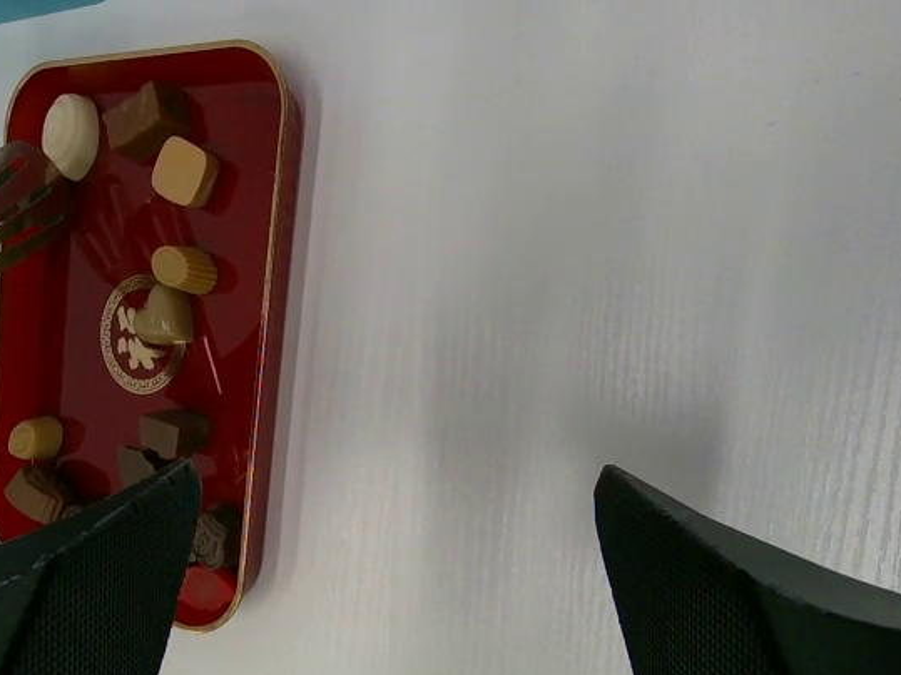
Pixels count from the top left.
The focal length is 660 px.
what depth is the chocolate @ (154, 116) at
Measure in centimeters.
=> 27.1 centimeters
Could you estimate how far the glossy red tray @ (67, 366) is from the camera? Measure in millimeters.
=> 326 millimeters
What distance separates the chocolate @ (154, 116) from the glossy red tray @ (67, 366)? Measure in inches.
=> 5.2 inches
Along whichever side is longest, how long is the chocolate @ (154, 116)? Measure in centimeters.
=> 4.0 centimeters
